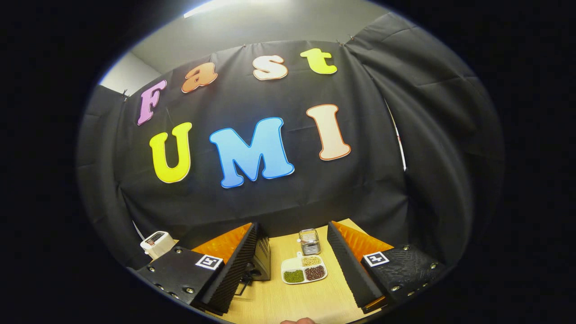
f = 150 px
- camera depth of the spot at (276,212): 64.3 centimeters.
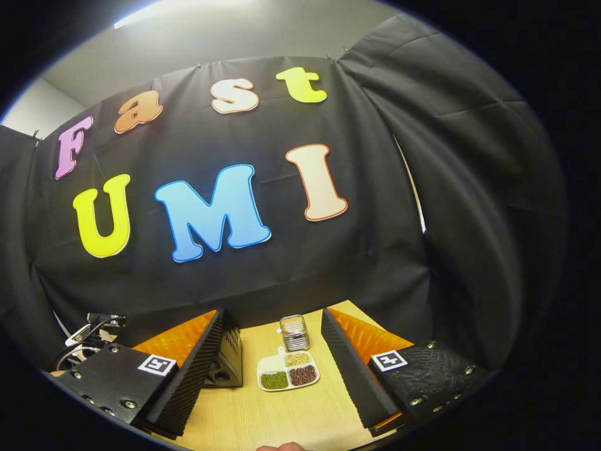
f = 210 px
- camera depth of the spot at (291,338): 49.5 centimeters.
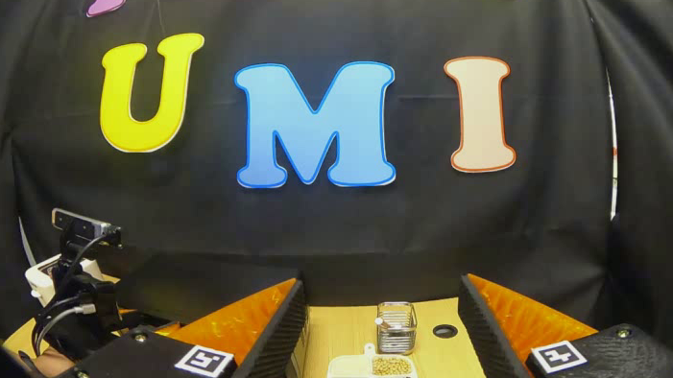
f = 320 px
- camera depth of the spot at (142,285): 67.3 centimeters.
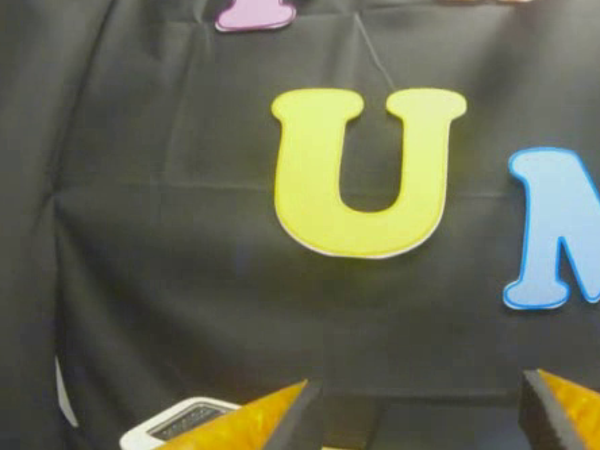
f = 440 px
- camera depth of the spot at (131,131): 86.7 centimeters.
